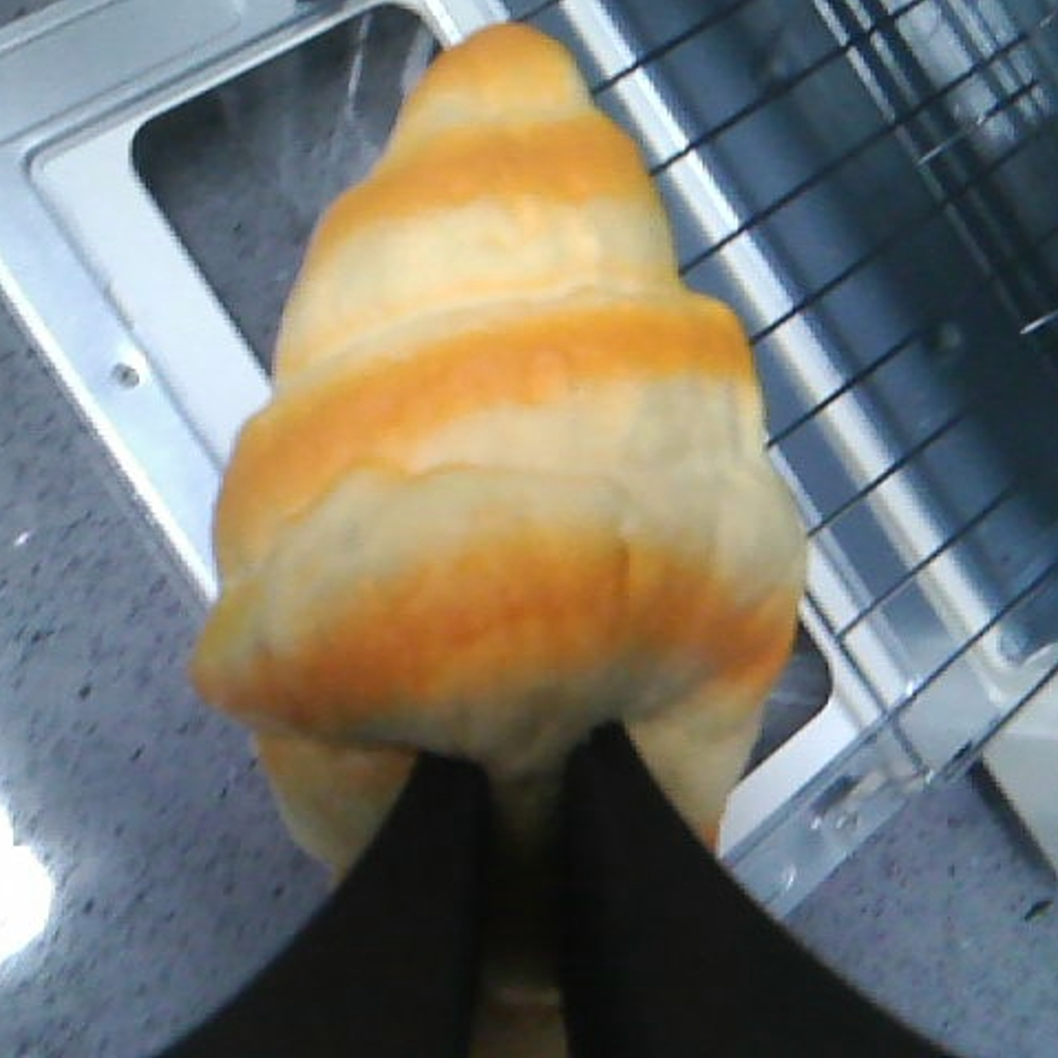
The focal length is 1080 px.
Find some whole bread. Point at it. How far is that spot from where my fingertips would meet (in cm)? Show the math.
Where the fingertips would meet: at (538, 798), depth ≈ 11.7 cm
Whole bread: at (506, 526), depth ≈ 10.4 cm
Forward = object depth - fingertip depth = 10.4 - 11.7 = -1.3 cm
Right of the fingertips ≈ -0.3 cm
Down from the fingertips ≈ -3.0 cm
Distance = √(forward² + right² + down²) = √((-1.3)² + (-0.3)² + (-3.0)²) = 3.3 cm
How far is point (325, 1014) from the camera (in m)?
0.065
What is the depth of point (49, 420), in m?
0.280
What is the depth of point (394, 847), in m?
0.086
